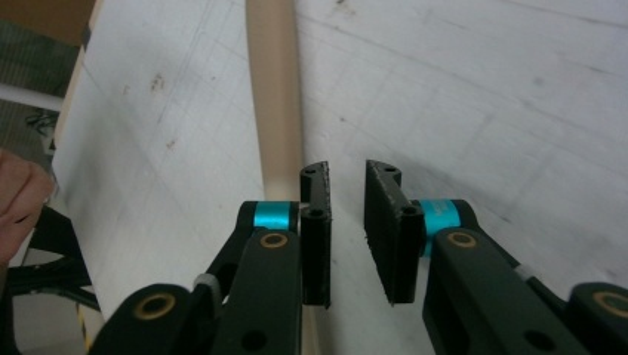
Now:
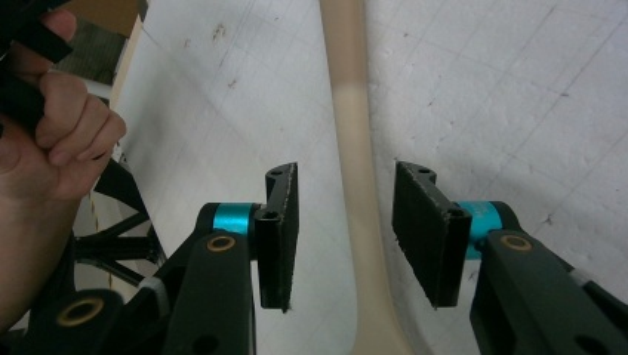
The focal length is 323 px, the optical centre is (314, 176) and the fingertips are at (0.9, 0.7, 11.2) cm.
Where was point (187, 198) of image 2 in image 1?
[128, 267]
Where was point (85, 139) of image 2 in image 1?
[3, 201]
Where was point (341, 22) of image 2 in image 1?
[273, 102]
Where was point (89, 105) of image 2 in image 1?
[7, 165]
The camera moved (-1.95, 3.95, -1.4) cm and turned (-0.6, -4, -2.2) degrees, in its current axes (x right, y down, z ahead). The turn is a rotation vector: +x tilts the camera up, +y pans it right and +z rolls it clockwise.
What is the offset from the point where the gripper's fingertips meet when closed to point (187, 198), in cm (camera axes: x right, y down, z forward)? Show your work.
Same point in image 1: (128, 267)
Lens distortion: small
Without the rotation = (128, 267) rotated by (0.6, 4, 2.2) degrees = (154, 254)
Shift in y = 254 − 198 = 56 px
Pixels from centre = 254 − 176 = 78 px
Depth = (focal length × move down − pixels from centre × move ahead) ÷ shift = (323 × 3.95 − 78 × (-1.4)) ÷ 56 = (1275.85 − (-109.2)) ÷ 56 = 1385.05 ÷ 56 = 24.7 cm
Right of the camera = (x − centre x) × depth ÷ focal length = (187 − 314) × 24.7 ÷ 323 = -9.7 cm
Down from the camera = (y − centre y) × depth ÷ focal length = (198 − 176) × 24.7 ÷ 323 = 1.7 cm
Offset = (right, down, depth) − fingertips = (-9.7, 1.7, 24.7) − (0.9, 0.7, 11.2) = (-10.6, 1.0, 13.5) cm
Would the fingertips close on that exact spot? no
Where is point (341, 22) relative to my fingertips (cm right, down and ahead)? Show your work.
Same point in image 1: (273, 102)
Lens distortion: small
Without the rotation = (273, 102) rotated by (0.6, 4, 2.2) degrees = (299, 98)
Shift in y = 98 − 22 = 76 px
Pixels from centre = 98 − 176 = -78 px
Depth = (focal length × move down − pixels from centre × move ahead) ÷ shift = (323 × 3.95 − (-78) × (-1.4)) ÷ 76 = (1275.85 − 109.2) ÷ 76 = 1166.65 ÷ 76 = 15.4 cm
Right of the camera = (x − centre x) × depth ÷ focal length = (341 − 314) × 15.4 ÷ 323 = 1.3 cm
Down from the camera = (y − centre y) × depth ÷ focal length = (22 − 176) × 15.4 ÷ 323 = -7.3 cm
Offset = (right, down, depth) − fingertips = (1.3, -7.3, 15.4) − (0.9, 0.7, 11.2) = (0.4, -8.0, 4.2) cm
Would the fingertips close on that exact spot? no
